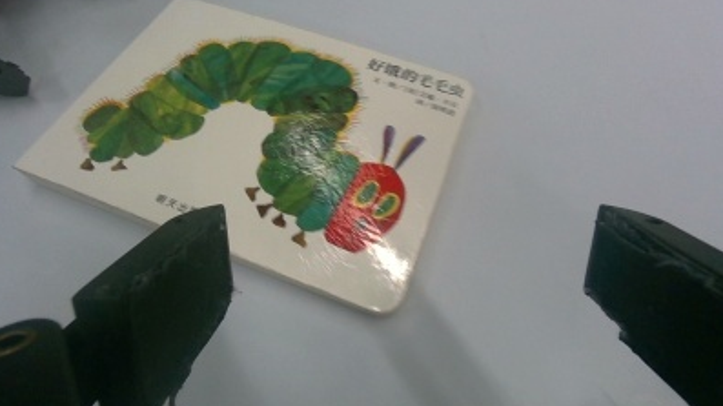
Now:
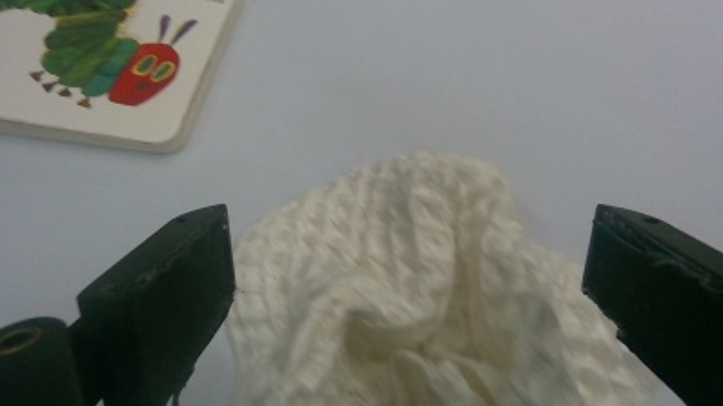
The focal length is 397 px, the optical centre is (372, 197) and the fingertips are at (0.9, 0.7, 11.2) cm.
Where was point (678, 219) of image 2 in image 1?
out of view
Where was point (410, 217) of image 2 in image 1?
out of view
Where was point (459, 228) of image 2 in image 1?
out of view
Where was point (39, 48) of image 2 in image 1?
[256, 155]
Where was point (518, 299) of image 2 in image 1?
out of view
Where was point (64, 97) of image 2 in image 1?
[278, 227]
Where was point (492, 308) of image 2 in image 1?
out of view
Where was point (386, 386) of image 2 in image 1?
out of view
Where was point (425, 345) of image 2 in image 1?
out of view
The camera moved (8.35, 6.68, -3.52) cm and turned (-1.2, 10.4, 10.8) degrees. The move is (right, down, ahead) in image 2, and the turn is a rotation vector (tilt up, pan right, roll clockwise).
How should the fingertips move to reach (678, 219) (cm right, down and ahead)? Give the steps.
In image 1: out of view, so can't triangulate
Estimated depth ~ 20.0 cm
Right of the camera ~ 15.6 cm
Down from the camera ~ 1.1 cm
From the fingertips = (right, down, depth) - fingertips = (15.6, 1.1, 20.0) - (0.9, 0.7, 11.2) = (14.7, 0.4, 8.8) cm
If I closed now, would that point be between the fingertips? no
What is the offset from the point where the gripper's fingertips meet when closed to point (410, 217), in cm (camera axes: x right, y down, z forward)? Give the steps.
In image 1: out of view, so can't triangulate
Estimated depth ~ 14.0 cm
Right of the camera = (x - centre x) * depth / focal length = (410 - 372) * 14.0 / 397 = 1.3 cm
Down from the camera = (y - centre y) * depth / focal length = (217 - 197) * 14.0 / 397 = 0.7 cm
From the fingertips = (right, down, depth) - fingertips = (1.3, 0.7, 14.0) - (0.9, 0.7, 11.2) = (0.4, 0.0, 2.8) cm
If I closed now, would that point be between the fingertips? no
